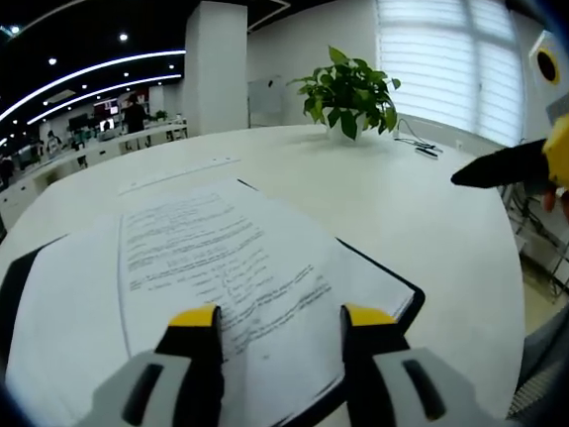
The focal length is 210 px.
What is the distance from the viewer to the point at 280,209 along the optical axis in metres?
0.233

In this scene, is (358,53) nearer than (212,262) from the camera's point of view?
No

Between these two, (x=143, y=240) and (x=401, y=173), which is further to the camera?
(x=401, y=173)

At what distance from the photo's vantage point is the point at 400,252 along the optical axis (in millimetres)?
181

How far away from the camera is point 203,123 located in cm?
234.2

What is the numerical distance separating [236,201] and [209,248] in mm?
93

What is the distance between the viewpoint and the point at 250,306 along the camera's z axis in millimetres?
121

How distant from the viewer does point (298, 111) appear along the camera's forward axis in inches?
108.16

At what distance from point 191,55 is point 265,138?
2.509 meters

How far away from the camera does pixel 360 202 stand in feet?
0.904

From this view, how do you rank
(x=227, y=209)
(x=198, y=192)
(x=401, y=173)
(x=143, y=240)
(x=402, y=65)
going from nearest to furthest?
1. (x=143, y=240)
2. (x=227, y=209)
3. (x=198, y=192)
4. (x=401, y=173)
5. (x=402, y=65)

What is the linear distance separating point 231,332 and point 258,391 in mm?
40

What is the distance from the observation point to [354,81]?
23.18 inches

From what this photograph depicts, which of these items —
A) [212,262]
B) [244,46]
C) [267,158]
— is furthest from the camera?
[244,46]

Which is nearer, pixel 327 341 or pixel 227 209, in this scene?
pixel 327 341

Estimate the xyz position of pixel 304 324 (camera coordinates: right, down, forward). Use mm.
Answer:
(12, 65, 110)

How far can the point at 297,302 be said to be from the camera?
12.4cm

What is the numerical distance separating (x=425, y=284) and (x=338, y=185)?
0.217 metres

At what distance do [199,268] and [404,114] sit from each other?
237.0 centimetres

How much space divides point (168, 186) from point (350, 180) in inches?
12.75

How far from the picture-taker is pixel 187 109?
97.40 inches

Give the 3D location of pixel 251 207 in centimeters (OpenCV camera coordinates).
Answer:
(-3.8, -0.7, 23.9)

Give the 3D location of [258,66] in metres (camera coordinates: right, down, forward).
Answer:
(-0.453, -2.635, 3.060)
